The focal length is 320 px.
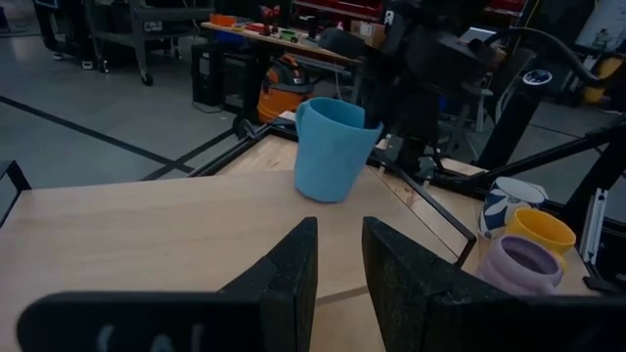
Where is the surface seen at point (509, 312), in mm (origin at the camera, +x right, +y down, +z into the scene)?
(24, 16, 39)

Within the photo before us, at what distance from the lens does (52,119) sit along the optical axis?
2465 mm

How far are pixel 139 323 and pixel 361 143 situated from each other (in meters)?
0.302

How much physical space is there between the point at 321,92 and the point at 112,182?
2.246 metres

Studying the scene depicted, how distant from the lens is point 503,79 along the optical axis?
2740 millimetres

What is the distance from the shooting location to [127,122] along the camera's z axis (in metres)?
2.652

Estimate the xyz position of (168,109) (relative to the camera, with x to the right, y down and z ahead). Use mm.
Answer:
(-1409, -675, 3032)

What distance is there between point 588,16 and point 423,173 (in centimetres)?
497.2

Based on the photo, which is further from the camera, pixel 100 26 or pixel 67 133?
pixel 100 26

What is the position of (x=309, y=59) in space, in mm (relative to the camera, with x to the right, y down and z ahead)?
(-57, -1234, 3250)

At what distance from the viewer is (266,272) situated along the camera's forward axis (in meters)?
0.067

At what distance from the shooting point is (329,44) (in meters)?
0.302

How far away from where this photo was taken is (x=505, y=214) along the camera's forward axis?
56.5cm

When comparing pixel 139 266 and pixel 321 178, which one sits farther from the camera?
pixel 321 178

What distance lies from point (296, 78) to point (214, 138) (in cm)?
89.1

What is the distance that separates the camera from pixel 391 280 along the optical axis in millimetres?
77

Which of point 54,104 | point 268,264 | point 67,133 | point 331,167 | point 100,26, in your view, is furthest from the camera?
point 100,26

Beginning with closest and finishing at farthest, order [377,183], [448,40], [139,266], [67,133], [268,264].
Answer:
[268,264] → [139,266] → [448,40] → [377,183] → [67,133]

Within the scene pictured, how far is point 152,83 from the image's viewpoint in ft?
11.361

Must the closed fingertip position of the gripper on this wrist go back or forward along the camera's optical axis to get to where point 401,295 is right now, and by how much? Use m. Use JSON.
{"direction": "back", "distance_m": 0.038}

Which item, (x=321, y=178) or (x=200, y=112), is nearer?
(x=321, y=178)

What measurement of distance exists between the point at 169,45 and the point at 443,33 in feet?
15.061

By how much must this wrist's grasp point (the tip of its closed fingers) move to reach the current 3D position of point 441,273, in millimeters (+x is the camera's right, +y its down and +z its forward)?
(17, 1, -43)

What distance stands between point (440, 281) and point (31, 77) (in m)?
4.224

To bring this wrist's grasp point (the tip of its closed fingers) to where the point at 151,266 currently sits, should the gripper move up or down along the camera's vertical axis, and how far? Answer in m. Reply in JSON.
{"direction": "down", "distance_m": 0.053}

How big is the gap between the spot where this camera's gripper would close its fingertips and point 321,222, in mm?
234

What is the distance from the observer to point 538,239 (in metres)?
0.470
